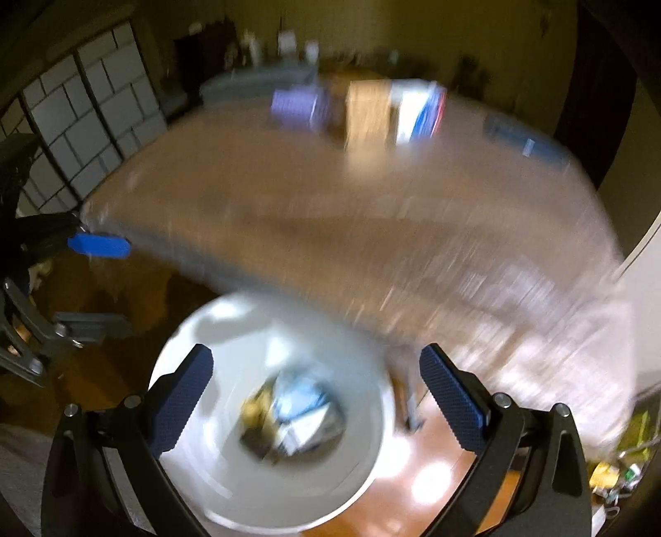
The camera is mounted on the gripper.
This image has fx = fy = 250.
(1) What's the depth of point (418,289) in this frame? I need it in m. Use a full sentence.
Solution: Looking through the camera, point (418,289) is about 0.139 m away.
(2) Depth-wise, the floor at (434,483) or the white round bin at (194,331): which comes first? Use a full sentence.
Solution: The nearer to the camera, of the floor at (434,483) and the white round bin at (194,331), is the white round bin.
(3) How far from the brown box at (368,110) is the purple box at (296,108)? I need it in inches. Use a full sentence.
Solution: The straight-line distance between the purple box at (296,108) and the brown box at (368,110) is 3.5 in.
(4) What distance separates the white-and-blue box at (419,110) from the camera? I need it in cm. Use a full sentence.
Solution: The white-and-blue box at (419,110) sits 20.8 cm from the camera.
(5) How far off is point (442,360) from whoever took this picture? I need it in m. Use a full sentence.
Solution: Point (442,360) lies at roughly 0.088 m from the camera.
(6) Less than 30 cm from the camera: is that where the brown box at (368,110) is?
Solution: Yes.
